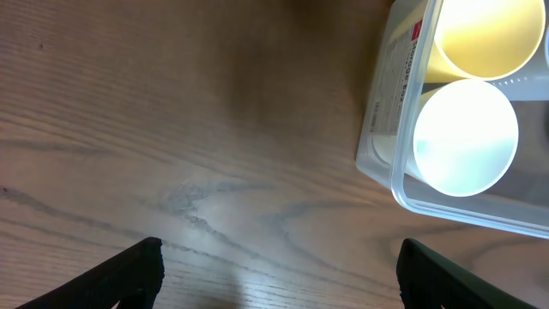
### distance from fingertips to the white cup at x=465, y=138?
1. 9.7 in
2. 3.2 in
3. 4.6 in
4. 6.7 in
4

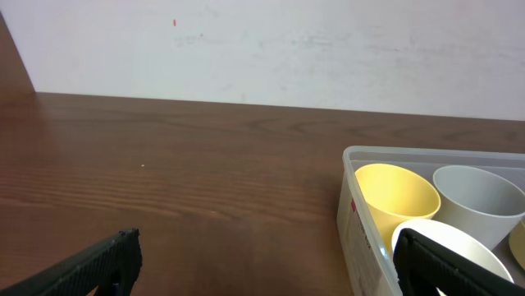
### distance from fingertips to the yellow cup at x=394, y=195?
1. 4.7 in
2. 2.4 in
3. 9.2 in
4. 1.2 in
3

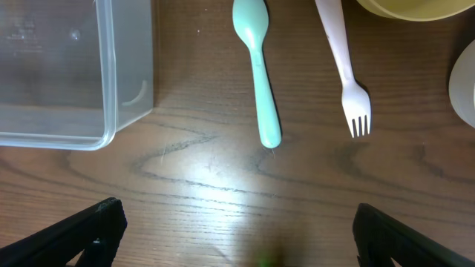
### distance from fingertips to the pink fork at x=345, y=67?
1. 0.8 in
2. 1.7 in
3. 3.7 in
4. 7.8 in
4

